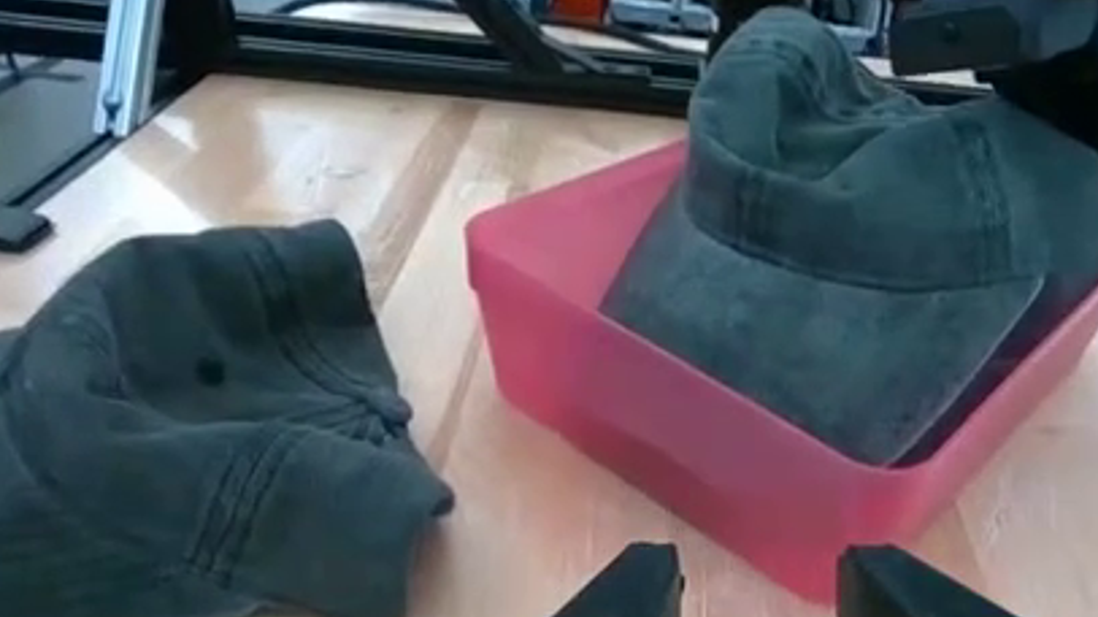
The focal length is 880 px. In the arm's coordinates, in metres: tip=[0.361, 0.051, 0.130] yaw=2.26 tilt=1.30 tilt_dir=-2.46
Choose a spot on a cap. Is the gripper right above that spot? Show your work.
Cap: at (131, 472)
Where the gripper would land: below the image
Error right in the image ≈ -0.151 m
Error up in the image ≈ 0.098 m
Image right, in the arm's axes = (cos(yaw), sin(yaw)) = (cos(2.26), sin(2.26)) = (-0.636, 0.772)
Image up, in the arm's axes = (-sin(yaw), cos(yaw)) = (-0.772, -0.636)
Move = error right × image right + error up × image up = -0.151 × (-0.636, 0.772) + 0.098 × (-0.772, -0.636) = (0.020, -0.179) m
Target = tip + move = (0.361, 0.051) + (0.020, -0.179) = (0.381, -0.128) m
Length of the move = √(0.020² + (-0.179)²) = 0.180 m
Lined up (within 0.02 m)? 0.180 ≥ 0.02, so no
